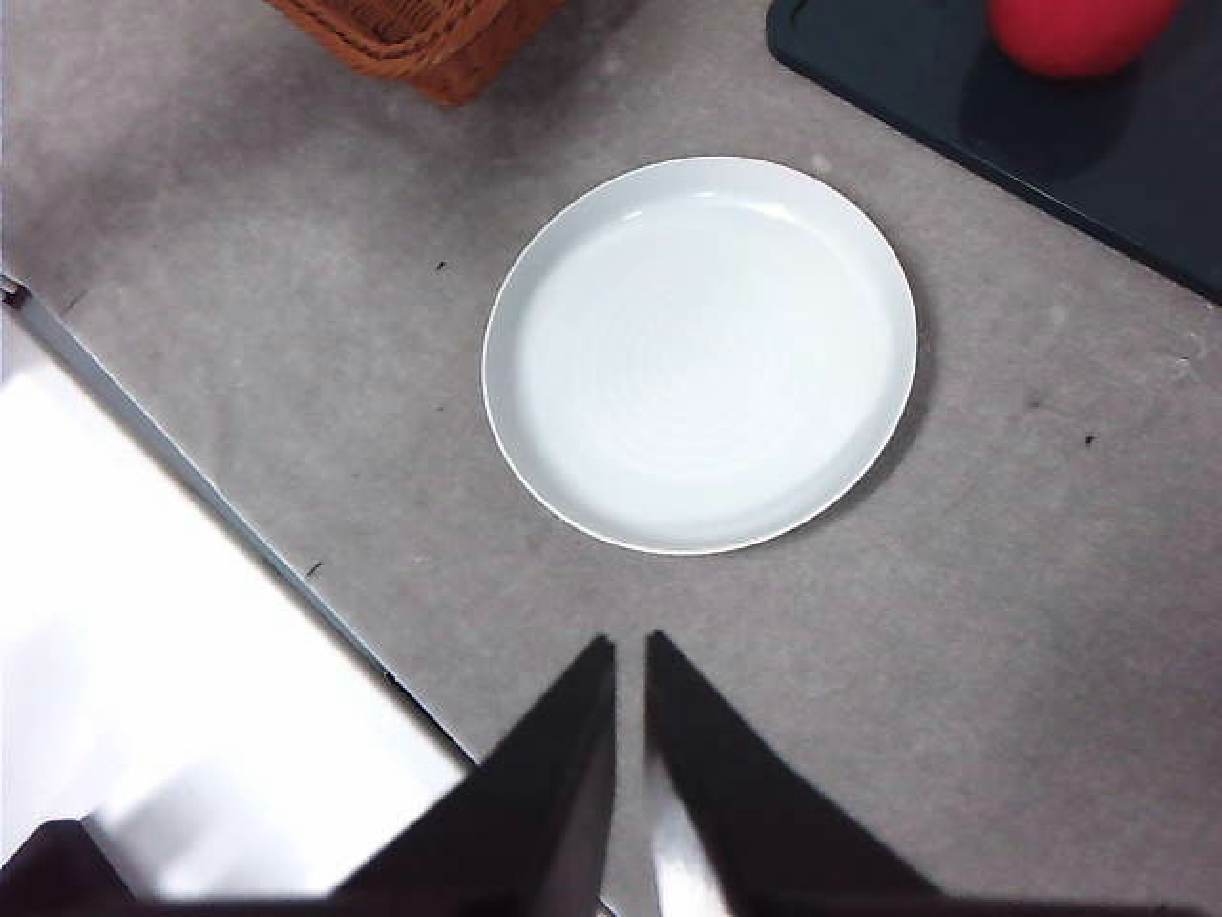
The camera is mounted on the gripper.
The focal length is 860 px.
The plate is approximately 18.5 centimetres in width.
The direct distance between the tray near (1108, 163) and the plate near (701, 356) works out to 19.0 centimetres.
